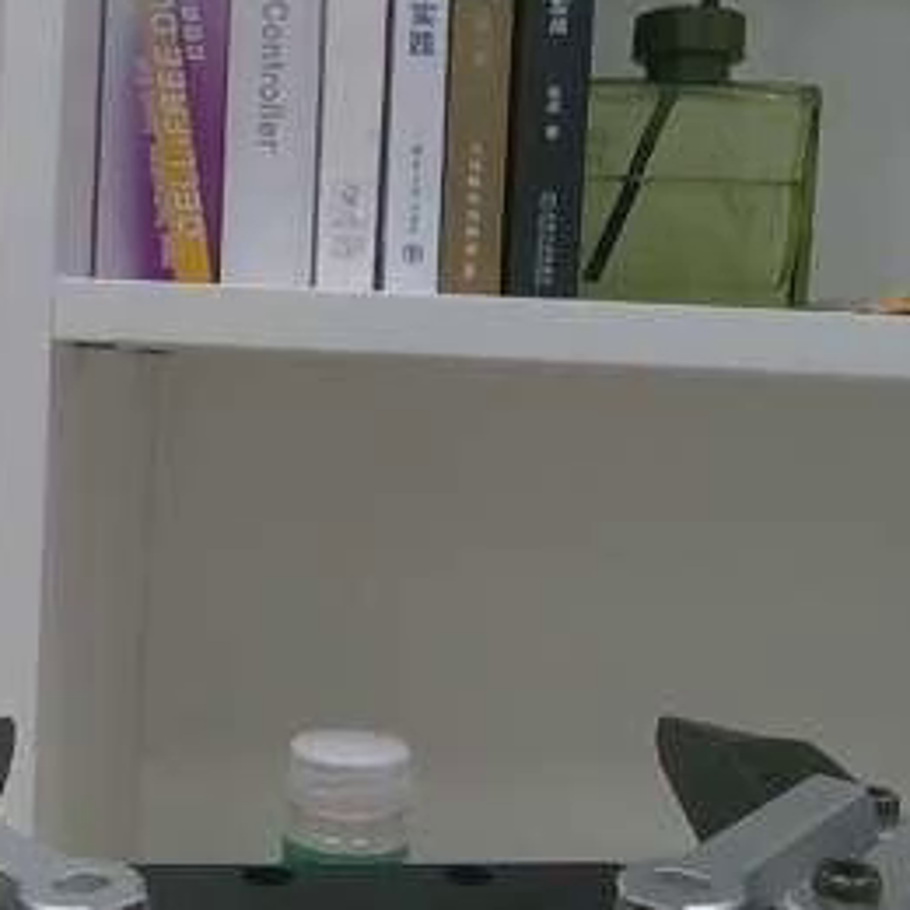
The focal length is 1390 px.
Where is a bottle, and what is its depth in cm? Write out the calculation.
Position in the image: (351, 792)
Opposite edges: (288, 796), (411, 796)
Apparent size = 411 - 288 = 123 px
Actual size ≈ 3.8 cm
Depth = focal length · actual size / apparent size = 1390 · 3.8 / 123 = 42.9 cm
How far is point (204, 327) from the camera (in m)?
0.41
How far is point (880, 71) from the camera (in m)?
0.62
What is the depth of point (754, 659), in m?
0.63
